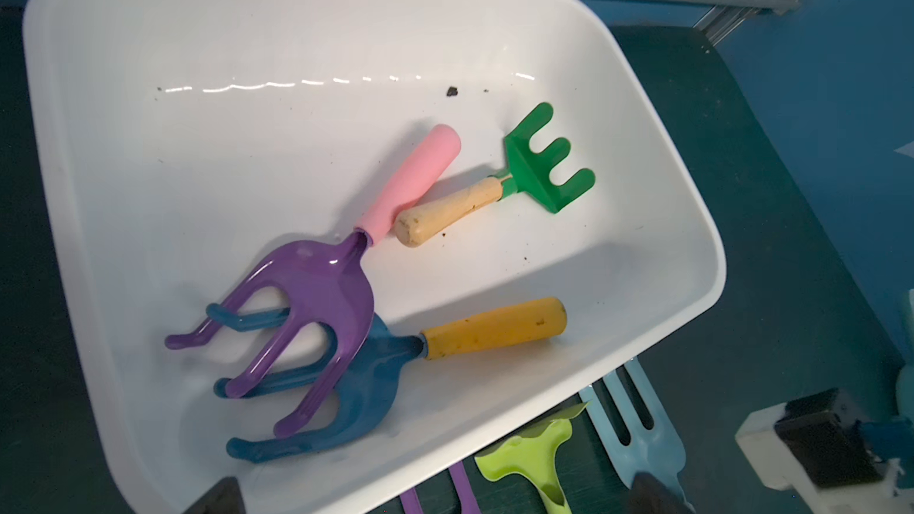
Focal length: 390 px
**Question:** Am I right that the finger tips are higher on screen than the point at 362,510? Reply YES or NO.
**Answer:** YES.

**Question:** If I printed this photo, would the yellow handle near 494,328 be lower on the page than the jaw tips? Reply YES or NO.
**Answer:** NO.

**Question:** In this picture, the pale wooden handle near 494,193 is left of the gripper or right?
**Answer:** right

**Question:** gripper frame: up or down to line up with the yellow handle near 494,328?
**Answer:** down

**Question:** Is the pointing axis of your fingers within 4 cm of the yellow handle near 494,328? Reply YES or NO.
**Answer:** NO.

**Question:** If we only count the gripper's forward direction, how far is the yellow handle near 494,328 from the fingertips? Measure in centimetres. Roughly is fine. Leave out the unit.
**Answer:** 13

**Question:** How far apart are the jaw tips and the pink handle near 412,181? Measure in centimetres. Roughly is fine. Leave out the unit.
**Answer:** 18

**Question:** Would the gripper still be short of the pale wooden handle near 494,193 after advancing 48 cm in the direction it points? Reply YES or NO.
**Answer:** NO.

